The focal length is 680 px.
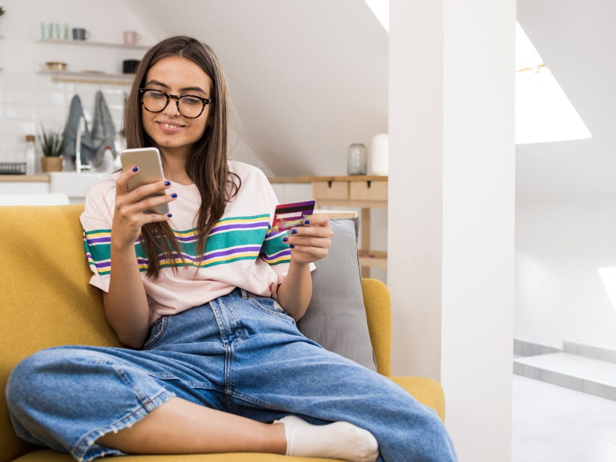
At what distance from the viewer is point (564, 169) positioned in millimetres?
3302

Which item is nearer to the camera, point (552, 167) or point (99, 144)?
point (552, 167)

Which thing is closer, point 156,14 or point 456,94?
point 456,94

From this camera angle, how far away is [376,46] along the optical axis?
349 cm

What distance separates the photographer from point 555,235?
3.69 meters

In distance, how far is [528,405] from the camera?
117 inches

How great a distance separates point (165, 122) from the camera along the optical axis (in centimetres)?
152

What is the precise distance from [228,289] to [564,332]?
2.78m

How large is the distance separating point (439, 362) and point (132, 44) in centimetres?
410

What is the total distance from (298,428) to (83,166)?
413 cm

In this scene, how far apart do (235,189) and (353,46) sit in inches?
87.9

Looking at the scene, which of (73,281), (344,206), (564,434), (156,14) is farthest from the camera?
(156,14)

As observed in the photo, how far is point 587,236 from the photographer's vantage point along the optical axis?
3.53m

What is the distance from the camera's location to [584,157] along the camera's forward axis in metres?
3.13

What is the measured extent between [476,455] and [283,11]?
9.04 ft

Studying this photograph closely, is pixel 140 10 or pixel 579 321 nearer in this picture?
pixel 579 321

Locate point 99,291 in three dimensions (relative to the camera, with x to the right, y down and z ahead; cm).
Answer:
(-46, 13, 147)

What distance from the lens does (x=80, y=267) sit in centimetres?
144

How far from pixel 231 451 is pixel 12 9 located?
180 inches

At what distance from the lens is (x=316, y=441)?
1177 millimetres

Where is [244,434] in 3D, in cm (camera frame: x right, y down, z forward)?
(-11, 35, 117)

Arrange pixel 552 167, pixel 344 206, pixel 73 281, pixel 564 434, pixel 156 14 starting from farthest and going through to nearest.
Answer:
pixel 156 14 > pixel 344 206 > pixel 552 167 > pixel 564 434 > pixel 73 281

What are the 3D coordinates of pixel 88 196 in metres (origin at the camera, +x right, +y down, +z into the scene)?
(-0.49, -0.08, 1.49)
